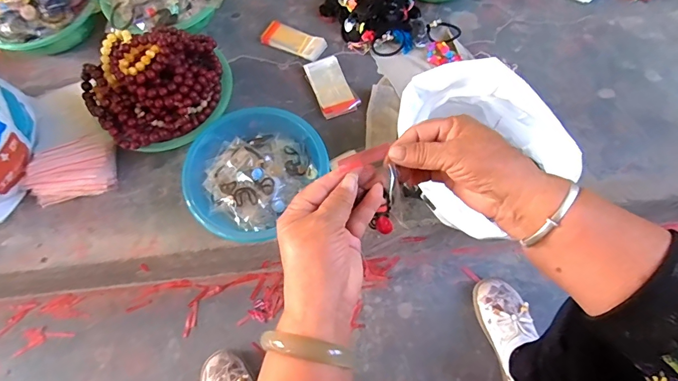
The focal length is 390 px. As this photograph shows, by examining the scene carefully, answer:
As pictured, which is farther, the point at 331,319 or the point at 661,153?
the point at 661,153

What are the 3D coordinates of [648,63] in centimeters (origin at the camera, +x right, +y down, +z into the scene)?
(61.4, -25.1, 78.1)

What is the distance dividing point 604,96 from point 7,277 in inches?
43.95

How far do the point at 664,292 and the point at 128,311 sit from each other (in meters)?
0.85

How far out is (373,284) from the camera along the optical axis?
2.637 ft

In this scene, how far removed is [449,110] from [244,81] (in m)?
0.40

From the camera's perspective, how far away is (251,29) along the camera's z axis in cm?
82.3

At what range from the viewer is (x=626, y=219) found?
0.29 metres

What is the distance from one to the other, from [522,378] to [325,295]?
1.635 feet

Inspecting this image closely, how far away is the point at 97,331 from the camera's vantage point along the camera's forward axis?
0.79 meters

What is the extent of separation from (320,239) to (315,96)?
513mm

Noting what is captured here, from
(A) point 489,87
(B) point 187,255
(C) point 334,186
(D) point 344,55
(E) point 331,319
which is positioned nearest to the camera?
(E) point 331,319

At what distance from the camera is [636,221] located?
293mm

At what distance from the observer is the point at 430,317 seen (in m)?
0.79

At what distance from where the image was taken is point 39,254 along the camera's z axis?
2.143 feet

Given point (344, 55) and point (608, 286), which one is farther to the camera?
point (344, 55)

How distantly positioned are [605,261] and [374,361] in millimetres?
557

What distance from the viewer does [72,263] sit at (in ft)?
2.14

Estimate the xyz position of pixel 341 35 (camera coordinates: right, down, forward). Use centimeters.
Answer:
(0.6, -31.9, 81.1)

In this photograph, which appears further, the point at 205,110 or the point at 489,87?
the point at 205,110

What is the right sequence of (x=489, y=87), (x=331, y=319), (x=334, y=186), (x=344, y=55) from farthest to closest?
(x=344, y=55)
(x=489, y=87)
(x=334, y=186)
(x=331, y=319)

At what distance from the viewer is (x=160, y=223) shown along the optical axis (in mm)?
671

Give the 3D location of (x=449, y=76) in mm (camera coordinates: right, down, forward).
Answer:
(169, -174, 603)
